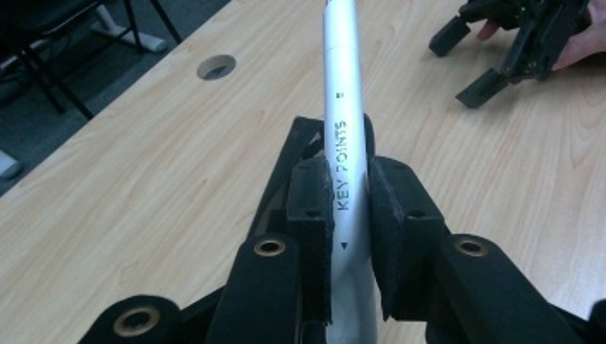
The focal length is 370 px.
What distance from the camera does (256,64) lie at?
453 millimetres

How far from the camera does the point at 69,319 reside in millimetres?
291

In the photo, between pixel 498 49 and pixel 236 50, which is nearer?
pixel 498 49

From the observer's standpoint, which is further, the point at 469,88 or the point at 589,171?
the point at 469,88

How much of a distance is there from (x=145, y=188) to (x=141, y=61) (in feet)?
4.759

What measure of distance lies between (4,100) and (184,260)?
72.01 inches

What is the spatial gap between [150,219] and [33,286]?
106 millimetres

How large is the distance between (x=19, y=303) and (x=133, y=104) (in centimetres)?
23.6

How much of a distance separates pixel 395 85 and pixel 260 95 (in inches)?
5.79

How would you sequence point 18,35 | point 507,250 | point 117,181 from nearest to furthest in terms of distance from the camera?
1. point 507,250
2. point 117,181
3. point 18,35

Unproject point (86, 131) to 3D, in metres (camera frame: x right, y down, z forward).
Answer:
(-0.247, -0.046, 0.432)

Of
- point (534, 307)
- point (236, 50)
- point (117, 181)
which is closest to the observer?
point (534, 307)

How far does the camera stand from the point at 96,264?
0.318 m

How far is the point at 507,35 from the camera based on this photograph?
1.324 feet

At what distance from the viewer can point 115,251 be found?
1.057 ft

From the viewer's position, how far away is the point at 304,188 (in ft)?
0.292

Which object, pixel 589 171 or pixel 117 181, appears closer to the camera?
pixel 589 171

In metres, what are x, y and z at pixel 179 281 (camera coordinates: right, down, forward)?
(-0.097, 0.086, 0.295)

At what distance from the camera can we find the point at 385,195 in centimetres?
8.6

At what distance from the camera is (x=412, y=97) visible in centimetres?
37.3

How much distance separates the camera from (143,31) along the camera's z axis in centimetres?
175.8

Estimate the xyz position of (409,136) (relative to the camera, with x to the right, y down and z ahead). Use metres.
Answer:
(0.099, -0.032, 0.343)

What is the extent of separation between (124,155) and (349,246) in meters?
0.362
